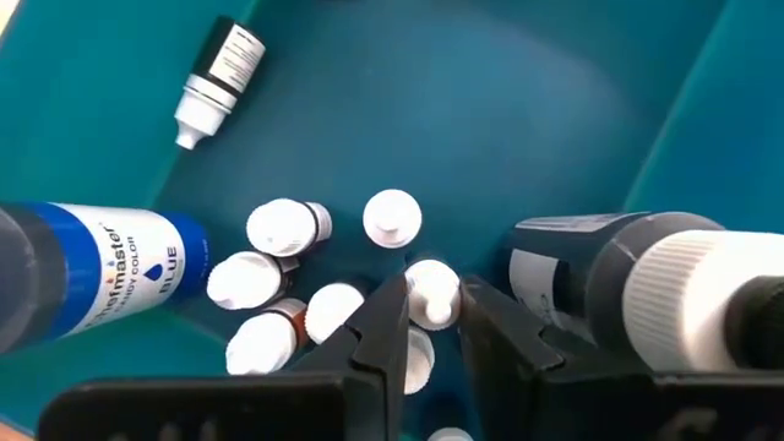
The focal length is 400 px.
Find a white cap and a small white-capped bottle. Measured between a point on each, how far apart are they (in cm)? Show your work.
White cap: at (393, 213), depth ≈ 11.7 cm
Small white-capped bottle: at (289, 224), depth ≈ 11.4 cm
Difference across the image ≈ 3.0 cm
Depth difference = 11.7 − 11.4 = 0.3 cm
Total distance = √(difference across the image² + depth difference²) = √(3.0² + 0.3²) = 3.0 cm
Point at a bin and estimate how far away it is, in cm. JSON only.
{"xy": [529, 108], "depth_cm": 15.5}
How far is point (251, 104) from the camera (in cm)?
15.7
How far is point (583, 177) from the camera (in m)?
0.154
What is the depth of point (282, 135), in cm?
15.7
